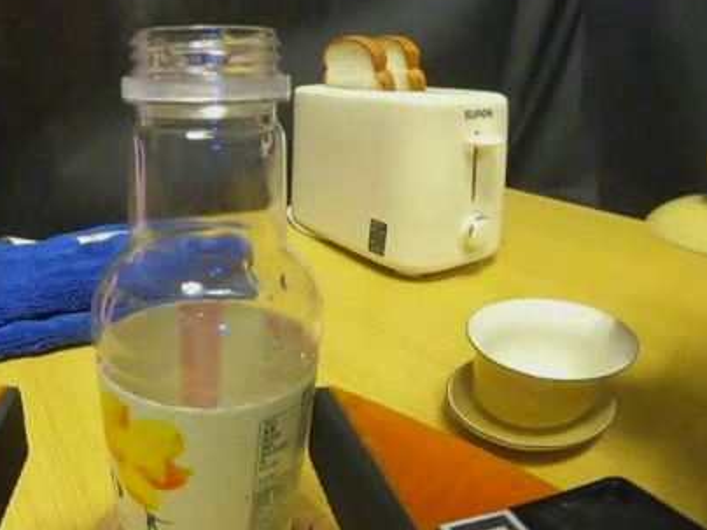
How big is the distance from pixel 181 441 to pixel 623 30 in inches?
34.24

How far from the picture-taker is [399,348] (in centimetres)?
34.4

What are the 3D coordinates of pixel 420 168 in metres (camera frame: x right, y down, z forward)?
(0.053, -0.079, 0.416)

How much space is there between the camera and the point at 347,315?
38.0cm

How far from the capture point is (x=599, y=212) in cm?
68.9

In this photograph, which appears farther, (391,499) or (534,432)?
(534,432)

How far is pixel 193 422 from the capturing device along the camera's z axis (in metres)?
0.112

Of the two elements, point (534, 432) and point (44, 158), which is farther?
point (44, 158)

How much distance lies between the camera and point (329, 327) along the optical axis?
0.361 m

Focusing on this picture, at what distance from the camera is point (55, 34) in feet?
1.272

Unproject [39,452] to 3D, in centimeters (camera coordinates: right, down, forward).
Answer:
(-13.1, 10.4, 21.3)

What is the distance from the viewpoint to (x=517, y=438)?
0.238 meters

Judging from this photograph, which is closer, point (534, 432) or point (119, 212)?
point (534, 432)

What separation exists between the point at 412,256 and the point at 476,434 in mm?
212

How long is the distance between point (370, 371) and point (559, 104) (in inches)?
24.34

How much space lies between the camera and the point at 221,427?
0.114 m

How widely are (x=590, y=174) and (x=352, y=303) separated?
562mm

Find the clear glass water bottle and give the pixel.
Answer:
[207,347]
